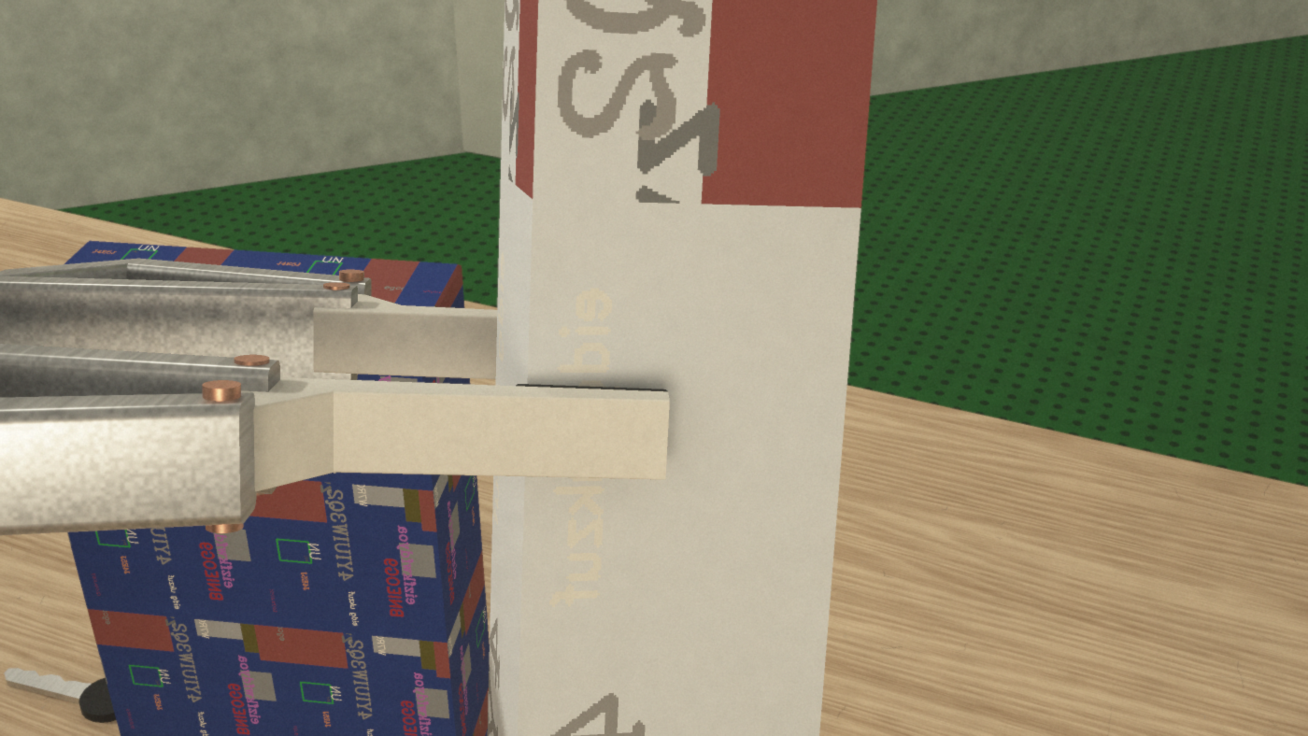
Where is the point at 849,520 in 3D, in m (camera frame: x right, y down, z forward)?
(0.080, 0.063, 0.580)

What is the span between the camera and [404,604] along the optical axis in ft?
1.239

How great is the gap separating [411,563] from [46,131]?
261.7 centimetres

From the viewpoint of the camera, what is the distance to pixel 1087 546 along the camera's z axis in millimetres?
566

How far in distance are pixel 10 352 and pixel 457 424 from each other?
5.9 cm

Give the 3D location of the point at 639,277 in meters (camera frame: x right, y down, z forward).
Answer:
(-0.002, -0.012, 0.194)

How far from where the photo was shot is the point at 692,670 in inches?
8.22

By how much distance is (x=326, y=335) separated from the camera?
241 mm

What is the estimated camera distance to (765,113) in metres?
0.192

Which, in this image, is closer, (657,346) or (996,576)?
(657,346)

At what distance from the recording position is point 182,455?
16.7cm

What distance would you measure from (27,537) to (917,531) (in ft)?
1.178

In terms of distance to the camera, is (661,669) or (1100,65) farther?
(1100,65)

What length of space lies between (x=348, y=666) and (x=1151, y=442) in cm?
188.3

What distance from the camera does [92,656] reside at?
20.06 inches

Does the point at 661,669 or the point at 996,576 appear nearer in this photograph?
the point at 661,669

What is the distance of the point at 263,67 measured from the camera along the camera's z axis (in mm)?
2787
